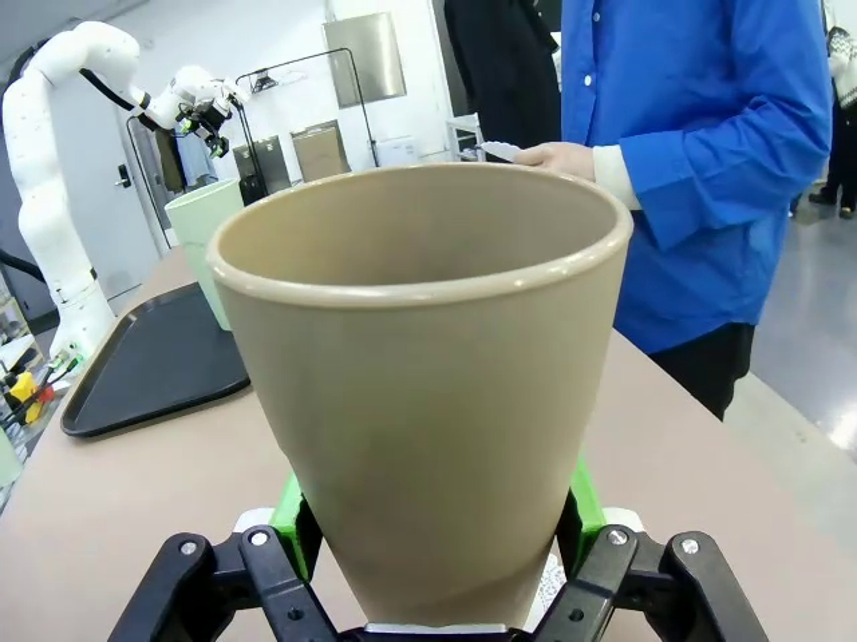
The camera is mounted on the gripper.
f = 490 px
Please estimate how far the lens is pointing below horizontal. 29 deg
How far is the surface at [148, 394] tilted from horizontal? 1 deg
